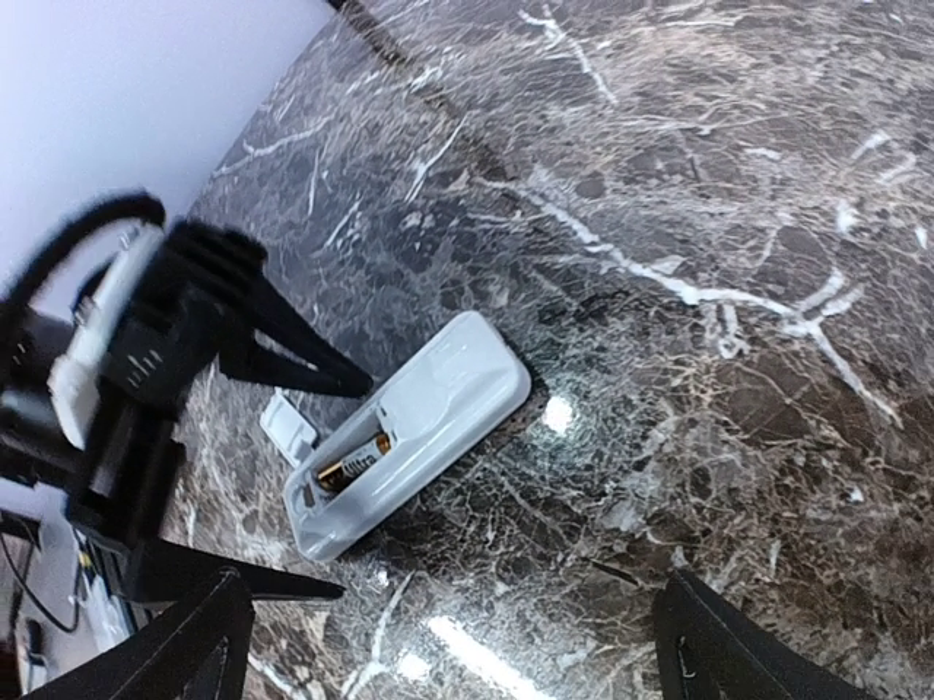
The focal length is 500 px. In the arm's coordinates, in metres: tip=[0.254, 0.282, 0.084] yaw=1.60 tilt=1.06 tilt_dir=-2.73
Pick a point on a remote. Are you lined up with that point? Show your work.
Remote: pixel (425, 416)
Where the gripper would land if lowered vertically: (585, 596)
Offset right in the image ≈ -0.053 m
Offset up in the image ≈ 0.072 m
Image right, in the arm's axes = (cos(yaw), sin(yaw)) = (cos(1.60), sin(1.60)) = (-0.029, 1.000)
Image up, in the arm's axes = (-sin(yaw), cos(yaw)) = (-1.000, -0.029)
Move = offset right × image right + offset up × image up = -0.053 × (-0.029, 1.000) + 0.072 × (-1.000, -0.029) = (-0.070, -0.055) m
Goal = tip + move = (0.254, 0.282) + (-0.070, -0.055) = (0.184, 0.227) m
Distance to move = √((-0.070)² + (-0.055)²) = 0.089 m
Lined up (within 0.02 m)? 0.089 ≥ 0.02, so no
